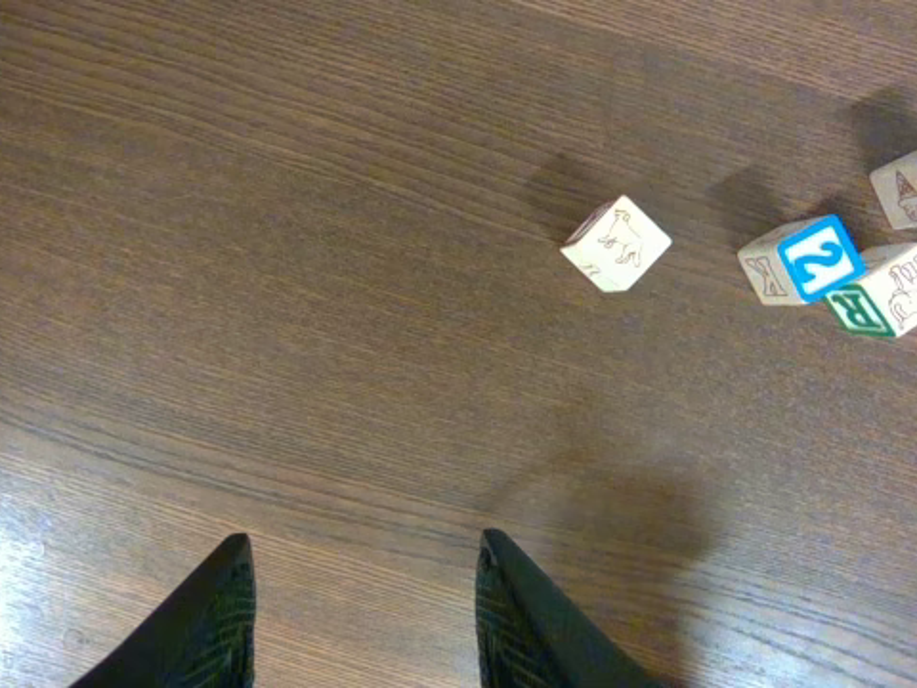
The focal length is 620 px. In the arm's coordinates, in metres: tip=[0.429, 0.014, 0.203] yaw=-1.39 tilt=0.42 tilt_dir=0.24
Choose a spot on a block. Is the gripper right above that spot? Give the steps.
Block: pixel (618, 245)
Going straight down, the gripper lands at: (380, 400)
Gap right in the picture ≈ 0.103 m
Gap up in the picture ≈ 0.073 m
Picture right, in the arm's axes = (cos(yaw), sin(yaw)) = (cos(-1.39), sin(-1.39)) = (0.180, -0.984)
Picture up, in the arm's axes = (-sin(yaw), cos(yaw)) = (0.984, 0.180)
Move = gap right · picture right + gap up · picture up = 0.103 · (0.180, -0.984) + 0.073 · (0.984, 0.180) = (0.090, -0.088) m
Target = tip + move = (0.429, 0.014) + (0.090, -0.088) = (0.519, -0.074) m
Distance to move = √(0.090² + (-0.088)²) = 0.126 m
Lined up (within 0.02 m)? 0.126 ≥ 0.02, so no
